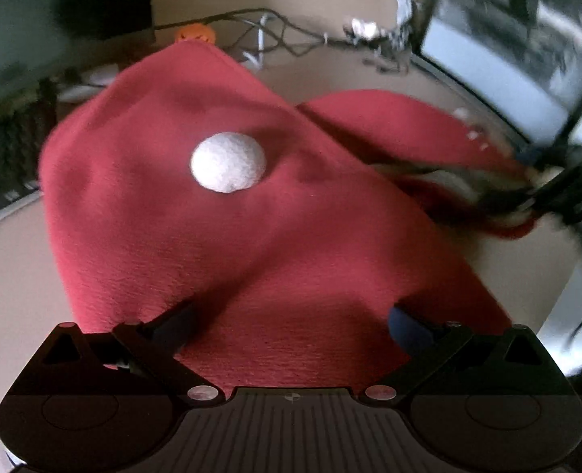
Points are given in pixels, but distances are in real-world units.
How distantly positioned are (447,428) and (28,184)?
333mm

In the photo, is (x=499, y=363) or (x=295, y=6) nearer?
(x=499, y=363)

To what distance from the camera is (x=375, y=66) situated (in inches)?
18.75

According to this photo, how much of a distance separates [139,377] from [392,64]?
0.605 metres

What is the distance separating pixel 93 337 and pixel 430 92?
1.828 feet

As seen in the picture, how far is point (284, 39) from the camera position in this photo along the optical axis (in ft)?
1.413

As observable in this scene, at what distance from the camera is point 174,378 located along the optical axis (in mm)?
67

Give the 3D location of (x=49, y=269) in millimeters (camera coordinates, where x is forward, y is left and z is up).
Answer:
(190, 194, -27)

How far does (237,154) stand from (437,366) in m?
0.137

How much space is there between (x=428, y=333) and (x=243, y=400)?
0.069 metres

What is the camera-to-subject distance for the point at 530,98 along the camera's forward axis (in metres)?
0.344

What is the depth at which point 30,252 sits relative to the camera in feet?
0.637

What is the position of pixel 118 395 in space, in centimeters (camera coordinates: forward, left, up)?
(5.5, 3.9, -3.6)

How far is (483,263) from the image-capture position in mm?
260

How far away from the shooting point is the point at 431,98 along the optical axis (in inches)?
17.27

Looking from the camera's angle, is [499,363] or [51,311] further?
[51,311]

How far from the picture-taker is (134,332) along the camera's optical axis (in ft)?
0.286

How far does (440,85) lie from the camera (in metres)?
0.482

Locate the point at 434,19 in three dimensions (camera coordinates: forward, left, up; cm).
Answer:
(43.0, -27.6, 41.2)

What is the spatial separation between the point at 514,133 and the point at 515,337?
483 mm

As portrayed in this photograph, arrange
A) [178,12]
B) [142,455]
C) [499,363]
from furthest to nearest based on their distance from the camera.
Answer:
[178,12], [499,363], [142,455]

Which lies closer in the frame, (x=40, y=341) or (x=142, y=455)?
(x=142, y=455)

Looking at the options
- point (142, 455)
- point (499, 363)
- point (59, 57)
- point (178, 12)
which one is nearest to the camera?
point (142, 455)
